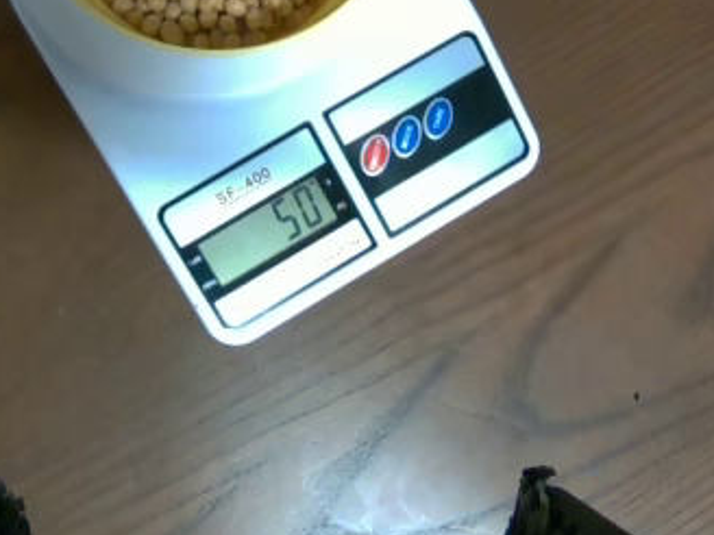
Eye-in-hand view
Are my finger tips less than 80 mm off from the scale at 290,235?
No
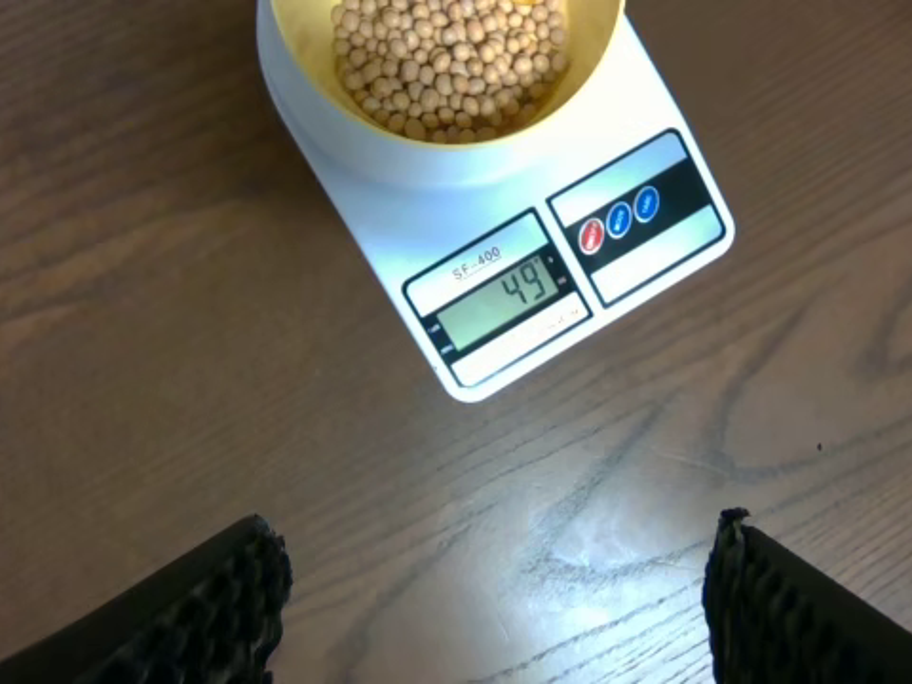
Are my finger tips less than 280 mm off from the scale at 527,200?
Yes
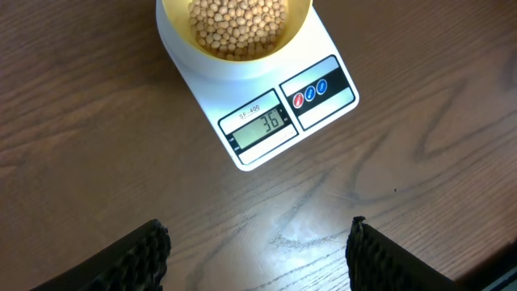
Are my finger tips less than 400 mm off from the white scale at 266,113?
Yes
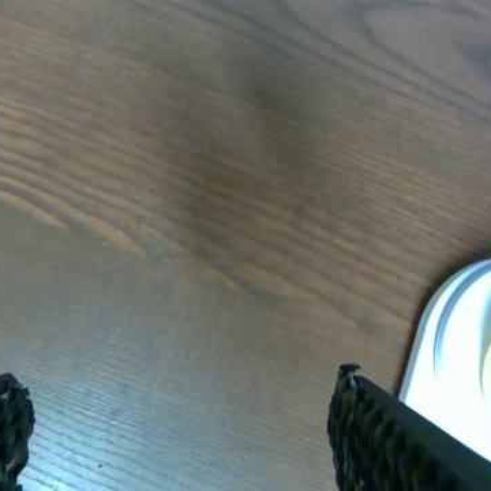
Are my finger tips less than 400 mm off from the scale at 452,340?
Yes
